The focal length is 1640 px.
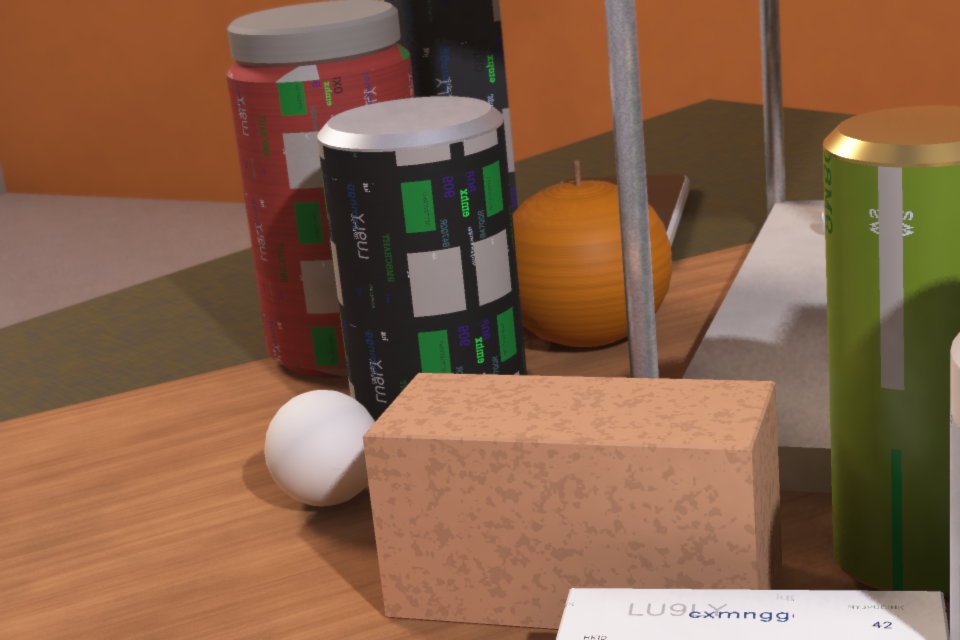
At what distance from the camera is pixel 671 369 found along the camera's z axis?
65.8 centimetres

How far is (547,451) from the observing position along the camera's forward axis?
454 millimetres

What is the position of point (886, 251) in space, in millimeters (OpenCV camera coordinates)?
(107, -18, 435)

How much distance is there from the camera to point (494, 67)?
70.6 cm

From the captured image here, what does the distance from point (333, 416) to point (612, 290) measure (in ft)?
0.503

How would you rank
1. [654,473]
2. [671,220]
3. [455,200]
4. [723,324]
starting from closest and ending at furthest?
[654,473], [455,200], [723,324], [671,220]

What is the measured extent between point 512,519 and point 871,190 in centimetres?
13.4

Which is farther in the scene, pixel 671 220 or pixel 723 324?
pixel 671 220

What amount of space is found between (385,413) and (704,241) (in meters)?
0.370

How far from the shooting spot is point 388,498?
475mm

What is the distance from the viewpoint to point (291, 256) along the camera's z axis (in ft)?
2.180

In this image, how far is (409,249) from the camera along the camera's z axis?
22.07 inches

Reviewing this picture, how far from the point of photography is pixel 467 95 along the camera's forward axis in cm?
70.7

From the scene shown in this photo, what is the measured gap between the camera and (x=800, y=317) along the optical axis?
654 mm

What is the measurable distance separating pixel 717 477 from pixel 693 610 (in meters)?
0.038

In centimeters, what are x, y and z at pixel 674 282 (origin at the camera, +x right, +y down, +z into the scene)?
(9.0, -1.7, 76.0)

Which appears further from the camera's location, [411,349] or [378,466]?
[411,349]
